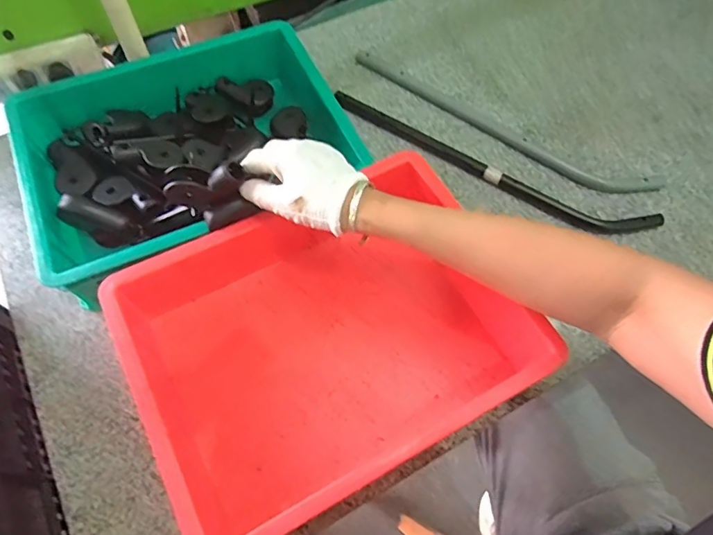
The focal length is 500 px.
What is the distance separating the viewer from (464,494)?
113.2cm

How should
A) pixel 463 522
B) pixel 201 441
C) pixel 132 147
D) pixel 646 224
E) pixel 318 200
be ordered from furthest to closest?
1. pixel 463 522
2. pixel 646 224
3. pixel 132 147
4. pixel 201 441
5. pixel 318 200

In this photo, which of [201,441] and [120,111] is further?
[120,111]

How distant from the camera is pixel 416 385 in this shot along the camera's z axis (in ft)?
1.646

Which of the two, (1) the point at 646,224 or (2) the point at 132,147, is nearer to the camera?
(2) the point at 132,147

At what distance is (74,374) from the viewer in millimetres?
499

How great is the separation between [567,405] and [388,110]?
43.0 cm

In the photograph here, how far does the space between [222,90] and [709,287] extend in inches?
21.97

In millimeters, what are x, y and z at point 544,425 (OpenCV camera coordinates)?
(218, 184, 582)

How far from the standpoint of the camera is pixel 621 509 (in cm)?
50.2

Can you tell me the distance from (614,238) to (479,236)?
0.273 meters

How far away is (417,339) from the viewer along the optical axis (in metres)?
0.524

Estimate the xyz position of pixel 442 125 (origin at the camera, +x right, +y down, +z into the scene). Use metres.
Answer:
(0.113, -0.187, 0.660)

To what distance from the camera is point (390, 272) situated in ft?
1.807

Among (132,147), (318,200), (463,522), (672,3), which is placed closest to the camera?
(318,200)

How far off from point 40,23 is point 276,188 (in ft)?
1.572

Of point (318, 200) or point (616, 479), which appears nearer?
point (318, 200)

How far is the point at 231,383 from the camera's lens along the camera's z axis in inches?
19.63

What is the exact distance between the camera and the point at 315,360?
510mm

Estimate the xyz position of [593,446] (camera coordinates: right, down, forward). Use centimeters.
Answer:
(26.7, 20.2, 56.6)

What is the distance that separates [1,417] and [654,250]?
2.276 feet

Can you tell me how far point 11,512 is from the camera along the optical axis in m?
0.403

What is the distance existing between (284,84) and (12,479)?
0.533 metres
